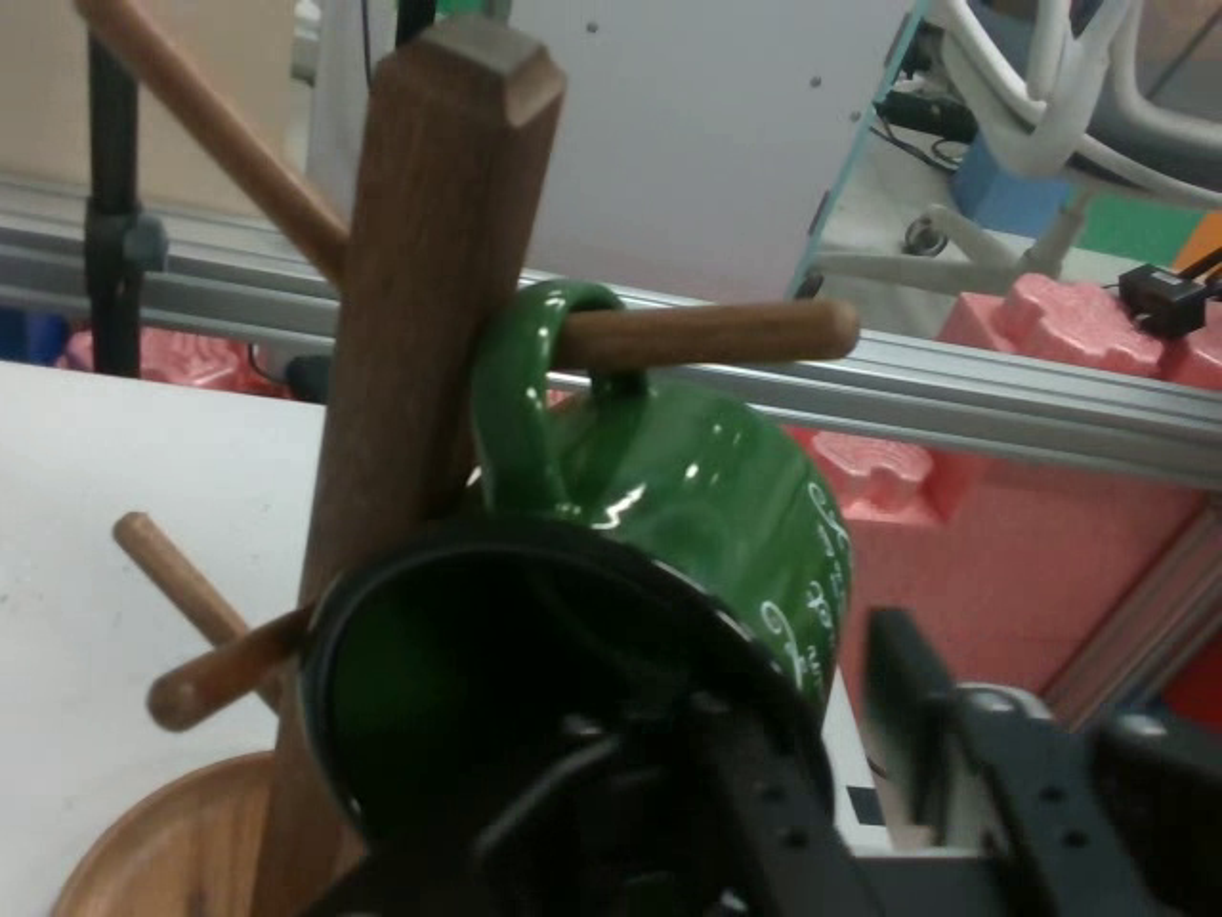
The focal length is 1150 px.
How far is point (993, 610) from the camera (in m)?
1.188
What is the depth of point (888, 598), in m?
1.143
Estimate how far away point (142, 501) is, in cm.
51.2
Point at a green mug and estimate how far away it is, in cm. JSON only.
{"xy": [642, 516], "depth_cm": 18.3}
